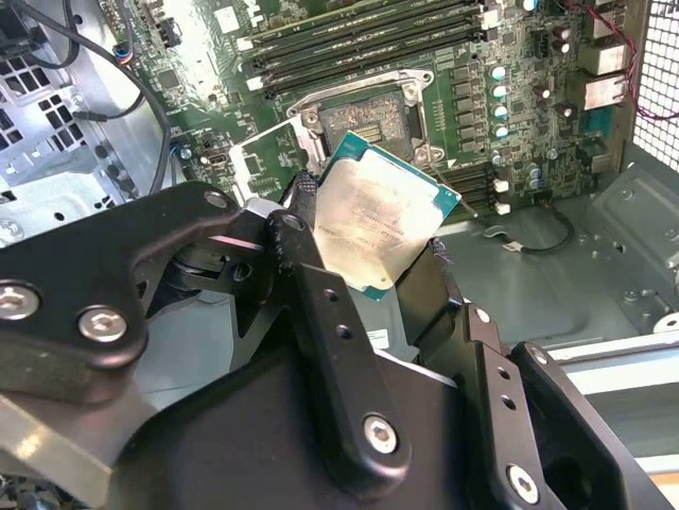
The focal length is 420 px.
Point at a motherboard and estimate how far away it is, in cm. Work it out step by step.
Position in the image: (495, 96)
Edge pixels: (166, 106), (616, 106)
Size in pixels = 616 - 166 = 450 px
Actual size: about 30.4 cm
Depth = focal length * actual size / size in pixels = 420 * 30.4 / 450 = 28.4 cm
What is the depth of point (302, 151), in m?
0.31
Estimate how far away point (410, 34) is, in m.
0.26
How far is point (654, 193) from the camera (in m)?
0.24
